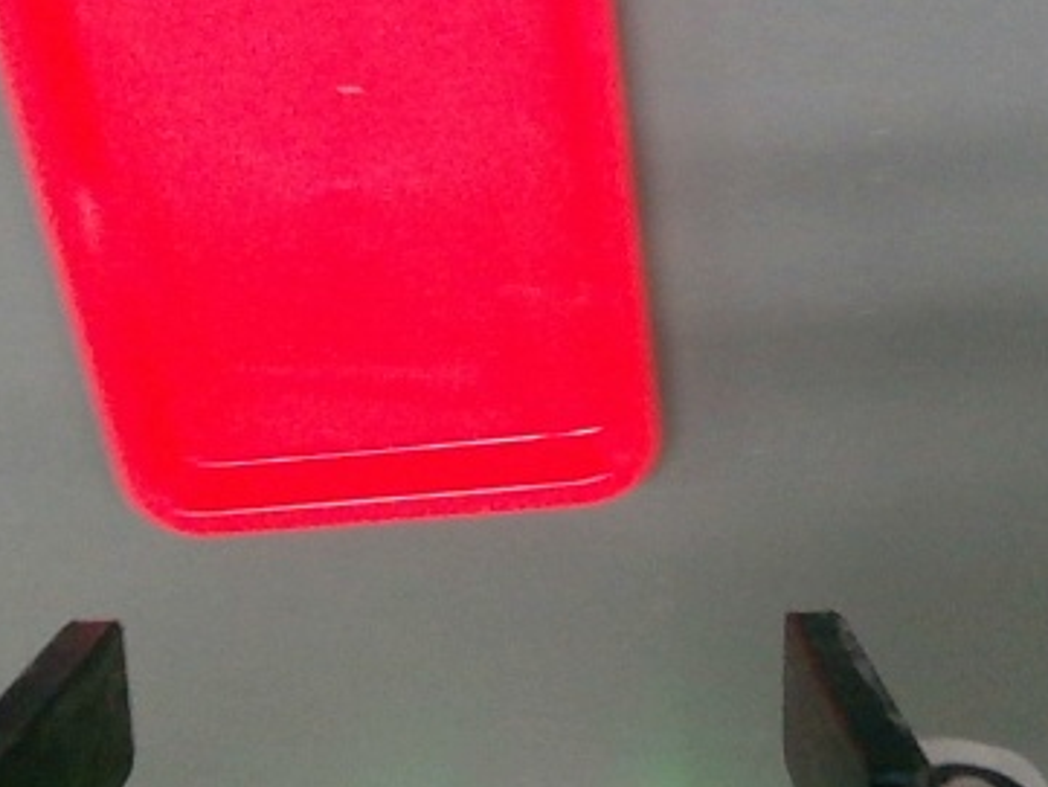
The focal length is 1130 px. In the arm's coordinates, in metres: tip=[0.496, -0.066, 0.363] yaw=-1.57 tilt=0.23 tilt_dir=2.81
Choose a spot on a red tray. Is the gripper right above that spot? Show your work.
Red tray: at (306, 47)
Spot straight below the gripper: (571, 155)
Offset right in the image ≈ -0.119 m
Offset up in the image ≈ 0.051 m
Image right, in the arm's axes = (cos(yaw), sin(yaw)) = (cos(-1.57), sin(-1.57)) = (0.001, -1.000)
Image up, in the arm's axes = (-sin(yaw), cos(yaw)) = (1.000, 0.001)
Move = offset right · image right + offset up · image up = -0.119 · (0.001, -1.000) + 0.051 · (1.000, 0.001) = (0.051, 0.119) m
Target = tip + move = (0.496, -0.066) + (0.051, 0.119) = (0.547, 0.053) m
Length of the move = √(0.051² + 0.119²) = 0.129 m
Lined up (within 0.02 m)? 0.129 ≥ 0.02, so no
